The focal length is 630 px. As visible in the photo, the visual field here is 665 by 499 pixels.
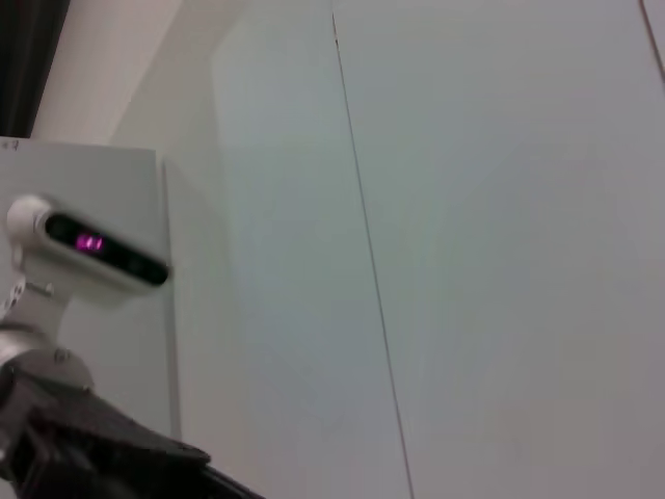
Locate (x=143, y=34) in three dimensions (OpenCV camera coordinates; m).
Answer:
(-0.465, -0.516, 1.510)

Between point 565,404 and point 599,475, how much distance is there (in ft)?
0.195

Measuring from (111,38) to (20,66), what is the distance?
1.747 metres

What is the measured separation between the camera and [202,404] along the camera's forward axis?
117.5 cm

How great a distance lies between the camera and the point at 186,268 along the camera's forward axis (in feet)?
4.089

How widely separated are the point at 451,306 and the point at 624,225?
19.8cm

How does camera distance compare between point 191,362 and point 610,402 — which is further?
point 191,362

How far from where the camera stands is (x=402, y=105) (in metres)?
0.710

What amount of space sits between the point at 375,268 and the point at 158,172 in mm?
838

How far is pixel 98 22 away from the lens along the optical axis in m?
1.902

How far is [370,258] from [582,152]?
294 millimetres

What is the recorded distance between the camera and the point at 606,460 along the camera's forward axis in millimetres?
509

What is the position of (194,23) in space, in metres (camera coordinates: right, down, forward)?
(-0.280, -0.441, 1.225)

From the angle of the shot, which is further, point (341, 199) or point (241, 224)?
point (241, 224)

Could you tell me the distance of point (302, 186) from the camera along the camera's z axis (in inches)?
34.58

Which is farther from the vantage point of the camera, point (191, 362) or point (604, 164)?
point (191, 362)

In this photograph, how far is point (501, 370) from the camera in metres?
0.593

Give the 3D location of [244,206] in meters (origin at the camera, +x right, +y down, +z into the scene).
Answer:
(-0.155, -0.074, 1.026)

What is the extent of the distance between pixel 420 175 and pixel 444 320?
0.524ft

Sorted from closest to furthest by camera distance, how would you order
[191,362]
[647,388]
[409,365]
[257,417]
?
[647,388], [409,365], [257,417], [191,362]

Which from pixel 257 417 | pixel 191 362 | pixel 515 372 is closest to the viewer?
pixel 515 372

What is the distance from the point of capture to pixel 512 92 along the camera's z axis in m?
0.587

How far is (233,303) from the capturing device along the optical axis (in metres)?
1.059
